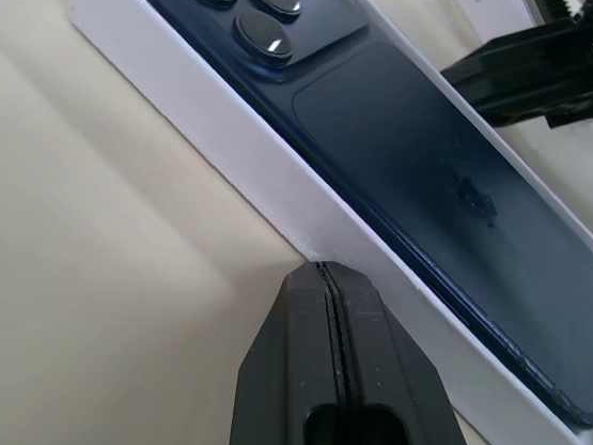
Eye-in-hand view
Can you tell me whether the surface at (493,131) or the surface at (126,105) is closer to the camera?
The surface at (126,105)
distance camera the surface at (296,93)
About 3.9 in
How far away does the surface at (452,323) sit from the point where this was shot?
About 3.5 in
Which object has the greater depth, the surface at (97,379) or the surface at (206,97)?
The surface at (206,97)
